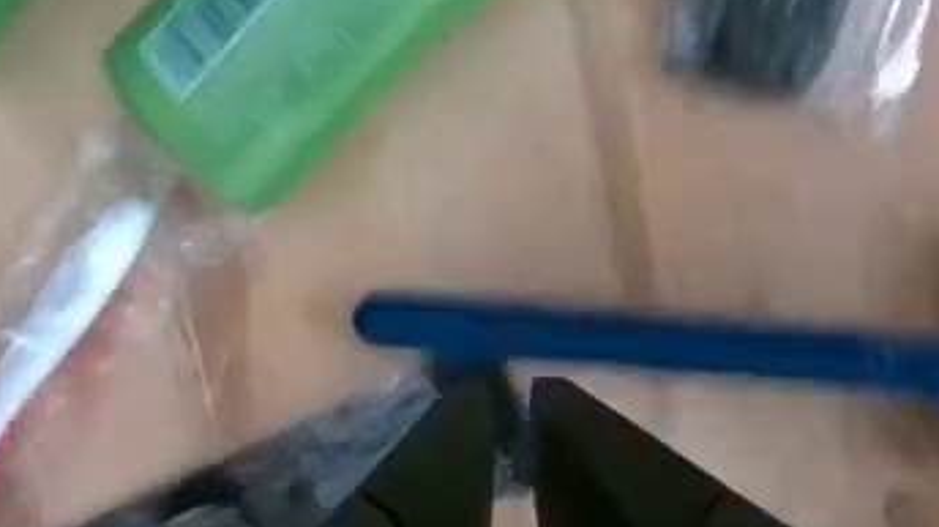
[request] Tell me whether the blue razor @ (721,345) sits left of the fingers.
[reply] no
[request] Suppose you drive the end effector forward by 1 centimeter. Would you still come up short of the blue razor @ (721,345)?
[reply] yes
